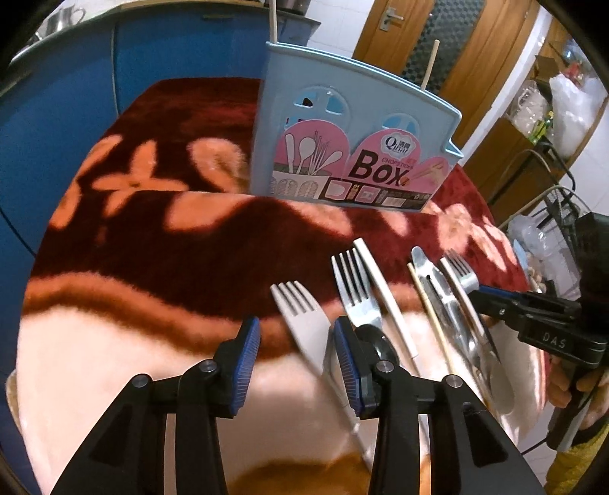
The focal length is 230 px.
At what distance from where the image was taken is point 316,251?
157 millimetres

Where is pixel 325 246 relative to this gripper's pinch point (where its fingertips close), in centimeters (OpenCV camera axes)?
(1.8, -4.4, 3.0)

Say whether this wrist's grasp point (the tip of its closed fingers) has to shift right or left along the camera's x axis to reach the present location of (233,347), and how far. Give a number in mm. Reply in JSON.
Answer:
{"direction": "left", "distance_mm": 28}

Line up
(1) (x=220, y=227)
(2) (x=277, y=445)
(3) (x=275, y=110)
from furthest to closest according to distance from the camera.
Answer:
(1) (x=220, y=227), (3) (x=275, y=110), (2) (x=277, y=445)

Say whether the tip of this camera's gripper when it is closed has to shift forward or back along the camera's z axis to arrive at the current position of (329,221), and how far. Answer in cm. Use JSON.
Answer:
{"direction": "forward", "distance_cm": 4.3}

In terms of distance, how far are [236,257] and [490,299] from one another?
0.203m

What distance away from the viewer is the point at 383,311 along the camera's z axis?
147 mm

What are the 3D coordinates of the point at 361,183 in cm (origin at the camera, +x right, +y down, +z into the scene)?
(5.0, -6.1, 17.6)

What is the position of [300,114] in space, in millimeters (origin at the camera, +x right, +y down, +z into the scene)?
(1, -90, 124)

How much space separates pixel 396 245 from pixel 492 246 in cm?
18.7

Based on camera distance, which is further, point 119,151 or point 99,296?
point 119,151

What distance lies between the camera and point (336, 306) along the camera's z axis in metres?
0.142

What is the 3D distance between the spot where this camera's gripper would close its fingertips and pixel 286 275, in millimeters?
29

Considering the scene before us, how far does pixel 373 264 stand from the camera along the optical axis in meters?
0.151

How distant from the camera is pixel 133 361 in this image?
9.4 cm

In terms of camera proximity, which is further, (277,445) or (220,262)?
(220,262)

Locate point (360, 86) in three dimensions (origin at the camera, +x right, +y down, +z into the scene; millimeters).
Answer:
(36, -103, 108)

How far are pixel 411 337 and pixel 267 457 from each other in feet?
0.370

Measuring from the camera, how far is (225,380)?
0.075 meters

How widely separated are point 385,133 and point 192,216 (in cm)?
14.4

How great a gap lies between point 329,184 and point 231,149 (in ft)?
0.340

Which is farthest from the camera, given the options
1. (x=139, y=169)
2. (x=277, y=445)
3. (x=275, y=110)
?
(x=139, y=169)

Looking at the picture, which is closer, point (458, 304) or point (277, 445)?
point (277, 445)

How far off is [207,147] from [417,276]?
21.7cm

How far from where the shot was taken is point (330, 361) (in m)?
0.118

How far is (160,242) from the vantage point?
0.132 metres

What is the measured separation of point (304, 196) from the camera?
18.2 cm
